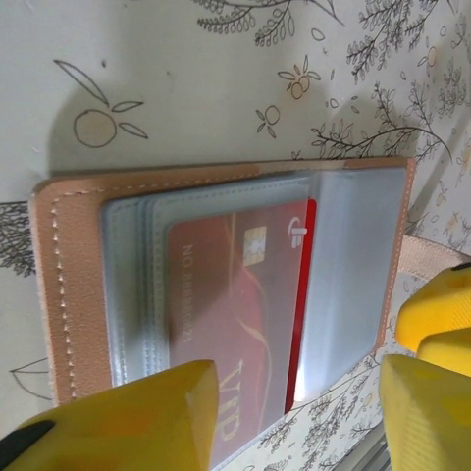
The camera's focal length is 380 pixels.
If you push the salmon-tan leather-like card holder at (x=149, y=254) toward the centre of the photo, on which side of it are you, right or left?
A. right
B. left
B
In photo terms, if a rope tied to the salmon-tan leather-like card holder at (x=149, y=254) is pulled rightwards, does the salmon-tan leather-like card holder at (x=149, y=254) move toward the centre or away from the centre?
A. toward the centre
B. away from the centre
A
